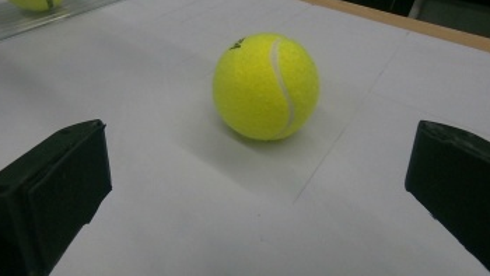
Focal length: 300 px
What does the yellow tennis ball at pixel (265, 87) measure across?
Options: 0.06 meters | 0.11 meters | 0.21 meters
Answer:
0.06 meters
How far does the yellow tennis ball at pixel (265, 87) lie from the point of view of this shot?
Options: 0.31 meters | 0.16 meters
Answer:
0.16 meters
